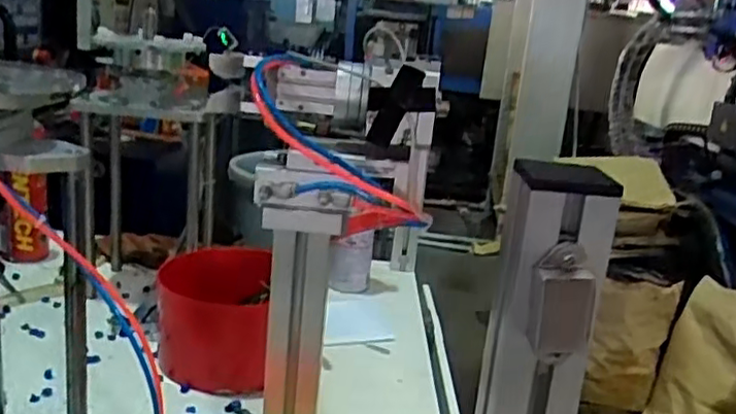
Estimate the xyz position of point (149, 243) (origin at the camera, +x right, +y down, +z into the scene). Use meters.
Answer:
(-0.338, 0.057, 1.067)

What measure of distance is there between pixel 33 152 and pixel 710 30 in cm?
192.4

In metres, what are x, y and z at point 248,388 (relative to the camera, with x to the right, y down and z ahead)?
(-0.131, 0.201, 0.761)

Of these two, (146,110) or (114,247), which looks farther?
(114,247)

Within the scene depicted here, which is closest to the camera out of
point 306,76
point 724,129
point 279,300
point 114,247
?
point 306,76

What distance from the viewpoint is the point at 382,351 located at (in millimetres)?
840

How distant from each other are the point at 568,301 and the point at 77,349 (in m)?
0.407

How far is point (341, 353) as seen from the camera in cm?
82.1

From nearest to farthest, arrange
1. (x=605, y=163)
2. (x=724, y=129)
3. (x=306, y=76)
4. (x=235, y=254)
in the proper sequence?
(x=306, y=76) < (x=235, y=254) < (x=724, y=129) < (x=605, y=163)

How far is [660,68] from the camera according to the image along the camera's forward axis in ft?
7.665

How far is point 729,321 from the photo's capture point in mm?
1774

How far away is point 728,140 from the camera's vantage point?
6.796 ft

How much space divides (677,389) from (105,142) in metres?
1.661

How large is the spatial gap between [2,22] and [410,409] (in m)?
1.127

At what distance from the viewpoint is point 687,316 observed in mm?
1908

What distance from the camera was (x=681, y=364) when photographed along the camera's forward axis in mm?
1920

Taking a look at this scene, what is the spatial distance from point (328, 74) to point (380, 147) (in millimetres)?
63

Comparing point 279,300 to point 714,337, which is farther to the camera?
point 714,337

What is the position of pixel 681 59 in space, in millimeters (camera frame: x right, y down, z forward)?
(1038, -489, 2279)

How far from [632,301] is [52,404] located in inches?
65.31

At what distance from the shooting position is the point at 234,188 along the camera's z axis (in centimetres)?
243.4

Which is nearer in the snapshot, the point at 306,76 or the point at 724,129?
the point at 306,76

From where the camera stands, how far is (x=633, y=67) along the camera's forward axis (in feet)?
7.939
